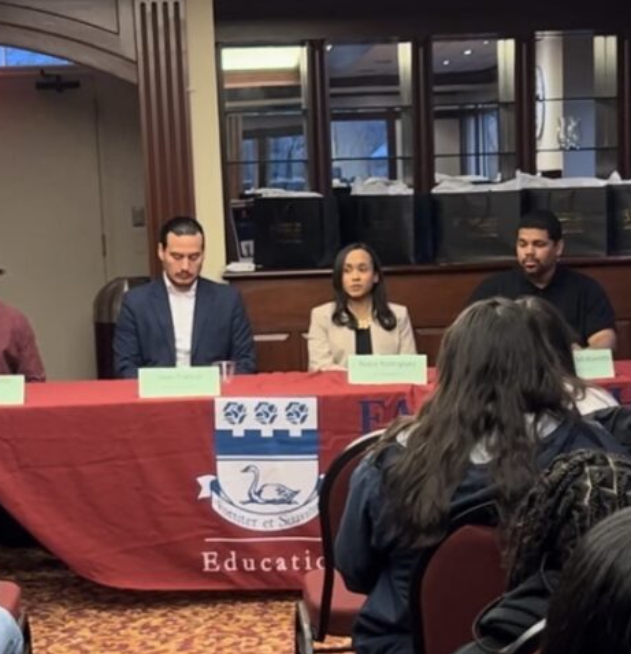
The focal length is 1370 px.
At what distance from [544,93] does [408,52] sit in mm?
832

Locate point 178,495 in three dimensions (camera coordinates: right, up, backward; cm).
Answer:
(-43, -53, -434)

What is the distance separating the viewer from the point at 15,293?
8.30 meters

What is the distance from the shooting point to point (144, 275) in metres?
8.30

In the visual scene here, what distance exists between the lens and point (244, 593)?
4.51m

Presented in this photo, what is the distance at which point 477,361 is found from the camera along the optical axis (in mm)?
2373

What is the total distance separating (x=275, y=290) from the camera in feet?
20.8

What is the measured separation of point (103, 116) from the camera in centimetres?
828

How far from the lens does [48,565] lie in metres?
4.98

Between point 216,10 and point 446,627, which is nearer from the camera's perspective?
point 446,627

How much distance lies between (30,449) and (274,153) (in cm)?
378

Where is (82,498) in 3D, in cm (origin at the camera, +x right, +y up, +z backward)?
(-73, -54, -432)

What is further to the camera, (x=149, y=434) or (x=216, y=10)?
(x=216, y=10)

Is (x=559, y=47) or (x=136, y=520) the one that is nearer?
(x=136, y=520)

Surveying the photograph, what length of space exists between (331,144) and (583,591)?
669 cm

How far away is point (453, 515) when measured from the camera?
89.4 inches

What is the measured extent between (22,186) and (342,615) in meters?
5.76

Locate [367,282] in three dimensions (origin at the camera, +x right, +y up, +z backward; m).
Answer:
(0.18, 0.16, -4.85)

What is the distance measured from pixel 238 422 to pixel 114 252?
169 inches

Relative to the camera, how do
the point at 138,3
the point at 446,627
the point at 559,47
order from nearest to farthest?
the point at 446,627 < the point at 138,3 < the point at 559,47

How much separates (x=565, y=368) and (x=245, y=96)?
551 centimetres

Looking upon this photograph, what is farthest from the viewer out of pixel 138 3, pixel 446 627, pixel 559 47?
pixel 559 47

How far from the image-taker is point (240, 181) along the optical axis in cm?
770
